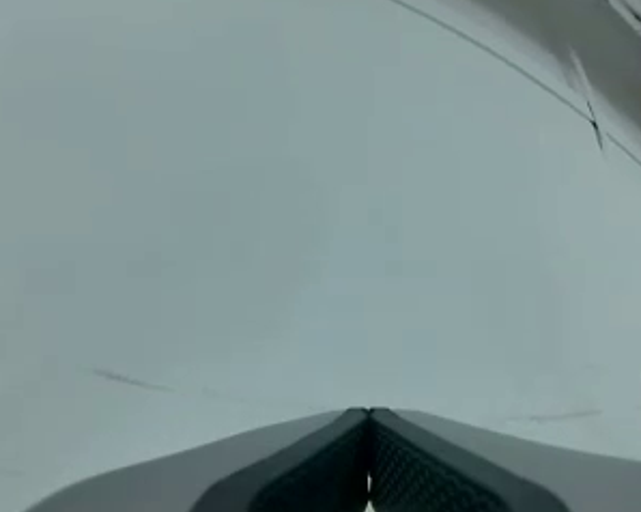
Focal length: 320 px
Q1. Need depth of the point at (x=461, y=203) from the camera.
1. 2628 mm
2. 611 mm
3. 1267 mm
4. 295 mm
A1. 2.

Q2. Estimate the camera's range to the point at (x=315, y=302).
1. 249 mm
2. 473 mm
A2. 2.

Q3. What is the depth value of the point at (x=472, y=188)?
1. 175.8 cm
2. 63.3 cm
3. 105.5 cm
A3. 2.

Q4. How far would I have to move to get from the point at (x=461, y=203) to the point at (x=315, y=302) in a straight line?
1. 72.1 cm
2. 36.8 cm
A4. 2.

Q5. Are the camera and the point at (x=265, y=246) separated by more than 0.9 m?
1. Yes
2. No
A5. 2.

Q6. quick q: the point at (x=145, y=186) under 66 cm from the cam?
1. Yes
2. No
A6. 1.

